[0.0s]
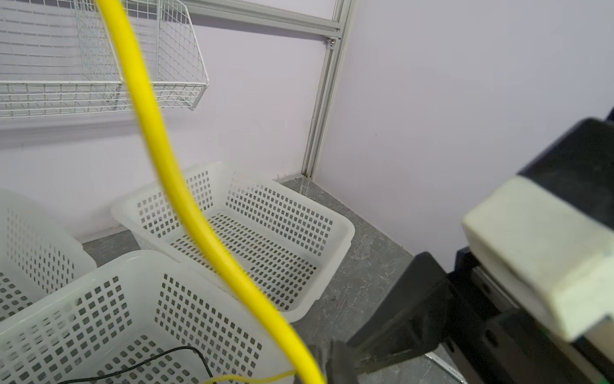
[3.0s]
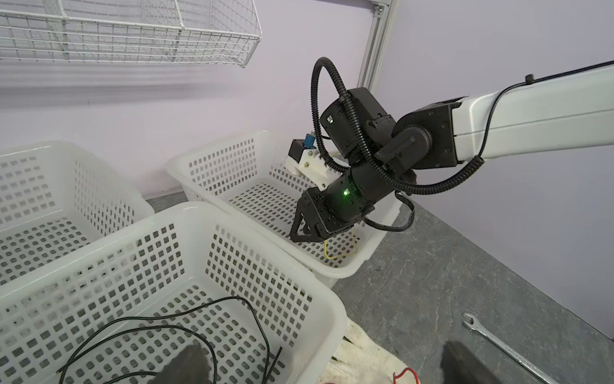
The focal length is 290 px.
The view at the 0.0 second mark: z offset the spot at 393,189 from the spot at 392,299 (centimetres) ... 61.5
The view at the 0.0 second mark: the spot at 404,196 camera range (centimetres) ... 74.8
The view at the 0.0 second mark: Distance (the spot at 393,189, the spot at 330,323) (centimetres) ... 39.2
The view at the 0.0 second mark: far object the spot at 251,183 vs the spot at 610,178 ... spot at 251,183
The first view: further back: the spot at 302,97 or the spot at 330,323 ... spot at 302,97
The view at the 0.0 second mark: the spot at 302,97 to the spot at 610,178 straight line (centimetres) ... 77.9
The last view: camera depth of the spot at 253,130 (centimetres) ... 69.4
